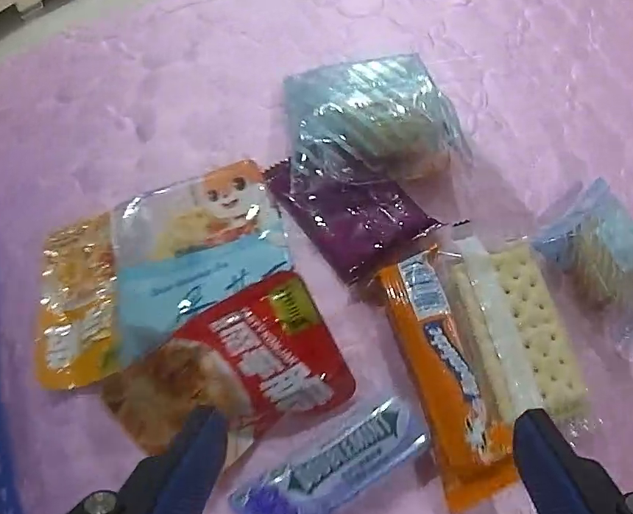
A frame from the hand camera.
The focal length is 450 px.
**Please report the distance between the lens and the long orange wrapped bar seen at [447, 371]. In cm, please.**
Roughly 15.7 cm from the viewpoint.

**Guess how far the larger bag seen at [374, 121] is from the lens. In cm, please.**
Estimated at 19.9 cm.

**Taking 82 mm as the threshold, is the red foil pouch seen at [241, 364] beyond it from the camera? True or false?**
True.

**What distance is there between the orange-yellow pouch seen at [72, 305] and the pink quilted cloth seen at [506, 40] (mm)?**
Estimated: 317 mm.

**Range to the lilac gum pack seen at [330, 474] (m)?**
Depth: 0.150 m.

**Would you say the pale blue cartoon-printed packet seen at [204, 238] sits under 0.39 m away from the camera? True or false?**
True.

